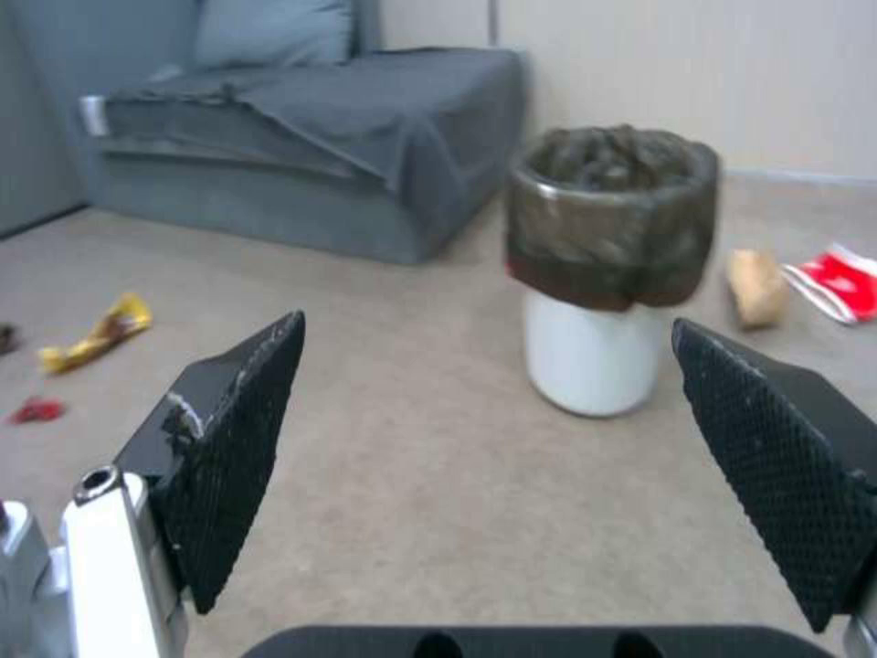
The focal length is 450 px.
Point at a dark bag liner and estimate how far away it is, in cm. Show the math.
Pixel: (610, 206)
Opposite edges: (507, 207), (714, 228)
Size in pixels = sqrt((714 - 507)^2 + (228 - 207)^2) = 208 px
True size: about 24.8 cm
Distance = focal length * true size / size in pixels = 450 * 24.8 / 208 = 53.7 cm
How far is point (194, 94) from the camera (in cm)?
112.7
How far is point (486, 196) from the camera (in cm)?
131.6
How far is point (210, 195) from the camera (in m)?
1.305
